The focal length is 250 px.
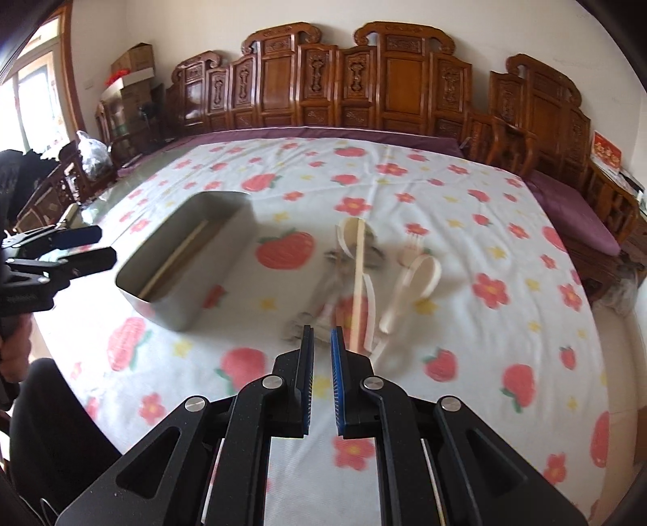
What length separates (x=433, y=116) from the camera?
0.97m

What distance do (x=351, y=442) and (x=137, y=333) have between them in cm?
27.1

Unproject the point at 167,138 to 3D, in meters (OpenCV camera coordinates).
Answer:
(-1.230, -1.068, 1.491)

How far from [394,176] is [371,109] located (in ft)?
2.89

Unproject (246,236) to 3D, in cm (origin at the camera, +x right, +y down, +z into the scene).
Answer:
(-10.4, -5.0, 33.0)

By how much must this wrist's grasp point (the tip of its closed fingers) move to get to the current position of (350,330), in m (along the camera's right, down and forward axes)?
(0.026, 0.019, 0.108)

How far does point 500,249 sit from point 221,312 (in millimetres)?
393

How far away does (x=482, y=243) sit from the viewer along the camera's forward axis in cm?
31.7

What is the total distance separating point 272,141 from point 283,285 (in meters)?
0.58

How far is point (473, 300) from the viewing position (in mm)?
251

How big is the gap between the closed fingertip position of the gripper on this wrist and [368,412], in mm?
61

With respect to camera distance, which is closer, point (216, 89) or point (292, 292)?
point (292, 292)

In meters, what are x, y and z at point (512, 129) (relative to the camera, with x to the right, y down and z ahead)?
(0.657, -0.497, 0.562)

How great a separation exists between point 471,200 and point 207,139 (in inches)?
57.85

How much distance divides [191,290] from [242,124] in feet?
4.88

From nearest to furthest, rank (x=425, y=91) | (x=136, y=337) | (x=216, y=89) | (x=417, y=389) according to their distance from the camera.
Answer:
(x=417, y=389)
(x=136, y=337)
(x=425, y=91)
(x=216, y=89)

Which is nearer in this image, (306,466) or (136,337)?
(306,466)

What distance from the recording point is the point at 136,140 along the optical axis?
124.0 cm

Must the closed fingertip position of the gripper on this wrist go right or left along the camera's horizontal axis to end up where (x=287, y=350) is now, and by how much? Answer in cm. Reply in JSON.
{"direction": "left", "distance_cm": 3.4}

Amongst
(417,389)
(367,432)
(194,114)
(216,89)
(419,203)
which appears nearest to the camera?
(367,432)

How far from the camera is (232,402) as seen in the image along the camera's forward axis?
7.4cm

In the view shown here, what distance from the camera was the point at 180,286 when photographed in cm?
22.1

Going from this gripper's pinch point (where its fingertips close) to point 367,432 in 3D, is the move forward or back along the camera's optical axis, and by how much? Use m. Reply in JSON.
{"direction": "back", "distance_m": 0.062}

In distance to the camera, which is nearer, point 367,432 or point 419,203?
point 367,432

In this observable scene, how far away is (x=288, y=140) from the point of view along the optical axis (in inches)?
26.28

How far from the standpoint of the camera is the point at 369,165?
0.50 meters

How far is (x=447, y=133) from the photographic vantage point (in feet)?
3.25
